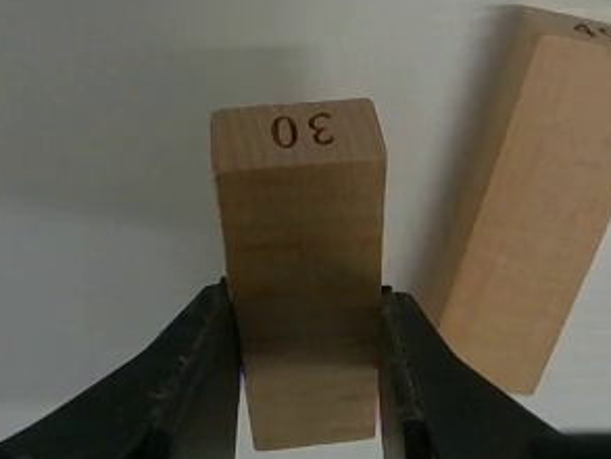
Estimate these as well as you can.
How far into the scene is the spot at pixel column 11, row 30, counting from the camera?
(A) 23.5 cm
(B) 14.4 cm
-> (B)
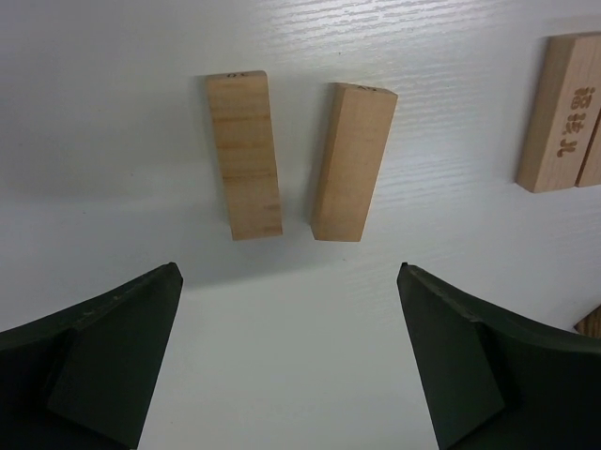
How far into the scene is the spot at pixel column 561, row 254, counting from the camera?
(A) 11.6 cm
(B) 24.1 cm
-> (B)
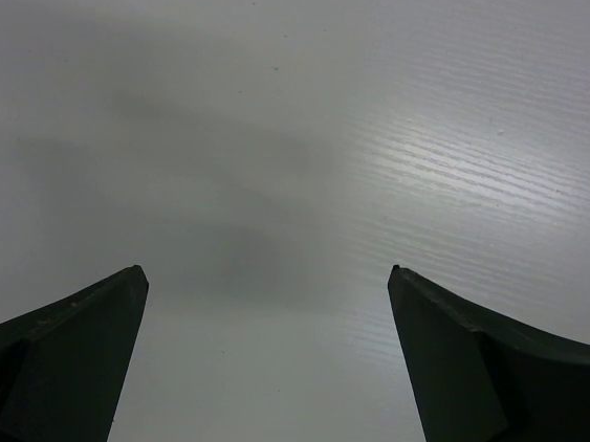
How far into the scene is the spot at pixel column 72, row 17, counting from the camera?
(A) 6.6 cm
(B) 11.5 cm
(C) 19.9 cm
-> (C)
